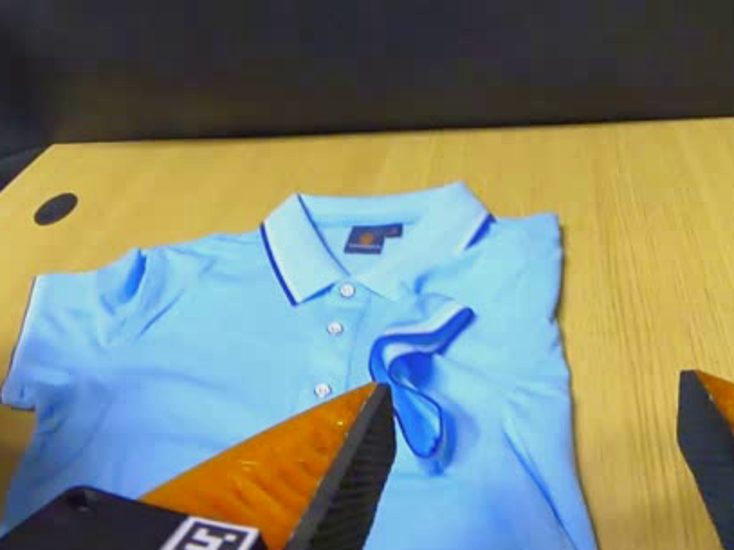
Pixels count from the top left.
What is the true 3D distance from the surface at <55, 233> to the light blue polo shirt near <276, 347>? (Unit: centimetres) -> 29.4 centimetres
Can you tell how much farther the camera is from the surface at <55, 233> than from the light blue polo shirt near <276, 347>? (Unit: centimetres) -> 13.3 centimetres
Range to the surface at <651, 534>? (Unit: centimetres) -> 22.8 centimetres
